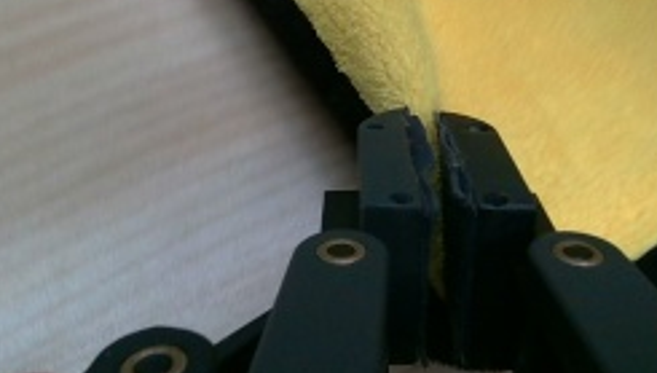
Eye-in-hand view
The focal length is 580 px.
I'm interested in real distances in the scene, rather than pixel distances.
range the spot at pixel (92, 240) to the spot at pixel (540, 103) = 4.1 in
distance camera to the spot at pixel (540, 103) = 5.5 in
the spot at pixel (572, 97) depth value = 5.6 in
camera depth of the spot at pixel (618, 256) = 2.8 in
distance from camera to the spot at pixel (92, 240) = 4.7 in
the spot at pixel (264, 17) → the spot at pixel (296, 114) length = 1.1 in
farther from camera (the spot at pixel (100, 334) vs the spot at pixel (296, 114)) = The spot at pixel (296, 114)
